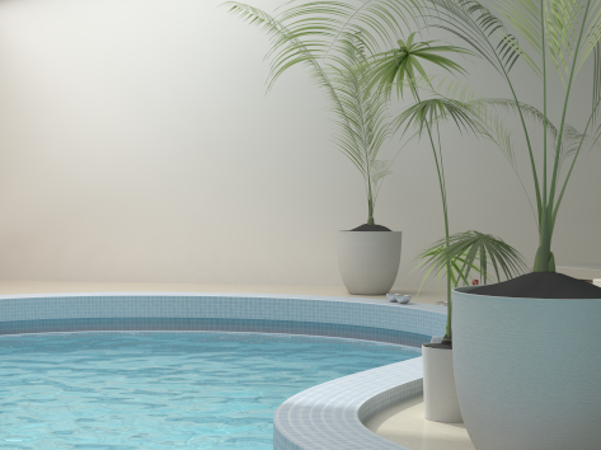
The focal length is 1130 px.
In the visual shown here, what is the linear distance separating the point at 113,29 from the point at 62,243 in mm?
2481

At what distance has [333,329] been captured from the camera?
10.1 meters

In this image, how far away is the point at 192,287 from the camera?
12152mm

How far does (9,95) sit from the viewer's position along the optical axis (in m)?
12.9

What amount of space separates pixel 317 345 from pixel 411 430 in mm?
4732

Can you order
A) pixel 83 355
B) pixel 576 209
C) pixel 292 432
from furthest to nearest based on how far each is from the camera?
pixel 576 209, pixel 83 355, pixel 292 432

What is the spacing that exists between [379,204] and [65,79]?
3830mm

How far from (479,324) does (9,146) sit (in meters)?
9.93

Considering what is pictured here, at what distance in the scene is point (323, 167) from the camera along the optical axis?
1254cm

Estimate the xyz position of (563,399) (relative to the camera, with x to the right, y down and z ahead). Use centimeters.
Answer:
(89, 59, 385)

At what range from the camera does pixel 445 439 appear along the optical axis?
459 cm

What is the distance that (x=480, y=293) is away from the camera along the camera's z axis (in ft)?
13.6

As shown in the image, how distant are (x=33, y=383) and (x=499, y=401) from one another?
168 inches

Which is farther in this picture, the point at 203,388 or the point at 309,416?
the point at 203,388

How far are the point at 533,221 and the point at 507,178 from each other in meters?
0.54

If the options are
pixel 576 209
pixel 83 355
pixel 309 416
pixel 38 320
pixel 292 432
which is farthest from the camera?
pixel 576 209

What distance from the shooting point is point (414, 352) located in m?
9.08

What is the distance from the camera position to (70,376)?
7.64 m

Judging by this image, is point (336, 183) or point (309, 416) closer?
point (309, 416)

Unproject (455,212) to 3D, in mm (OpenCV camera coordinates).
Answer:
(1676, -122, 12395)

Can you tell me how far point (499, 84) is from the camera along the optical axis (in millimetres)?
12310

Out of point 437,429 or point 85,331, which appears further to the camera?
point 85,331

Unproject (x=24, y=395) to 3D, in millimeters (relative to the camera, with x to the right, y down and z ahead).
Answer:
(-1715, 1060, 6874)
